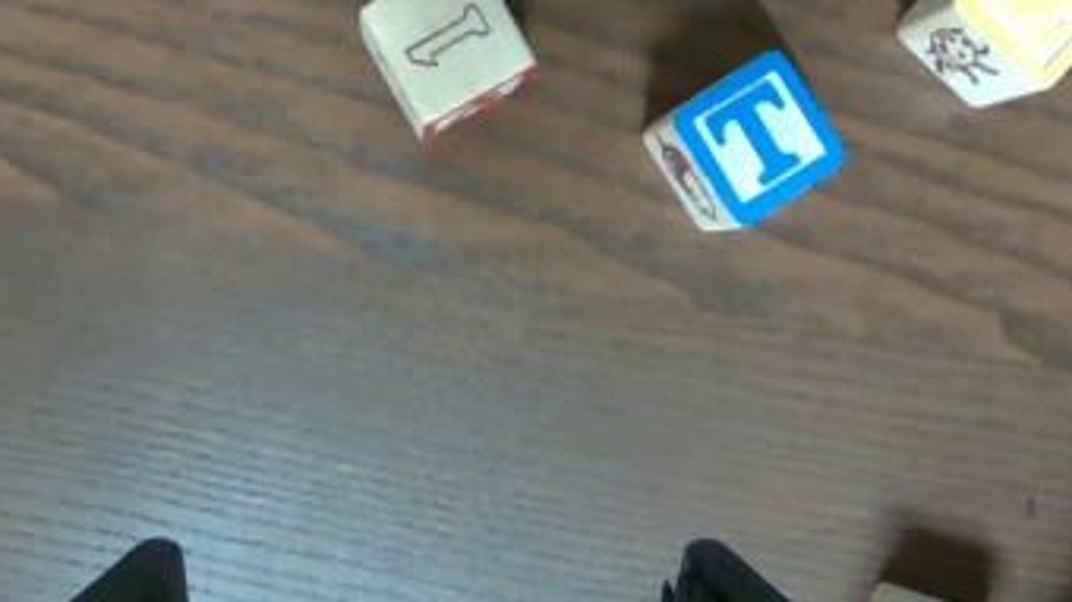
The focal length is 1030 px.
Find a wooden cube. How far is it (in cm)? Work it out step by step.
Position in the image: (446, 39)
Edge pixels: (388, 77), (509, 9)
Size in the image = √((509 - 388)² + (77 - 9)²) = 139 px
Physical size ≈ 3.1 cm
Distance from the camera = focal length × physical size / size in the image = 1030 × 3.1 / 139 = 23.0 cm
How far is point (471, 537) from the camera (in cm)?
25.5
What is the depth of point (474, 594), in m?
0.26
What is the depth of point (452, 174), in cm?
25.7
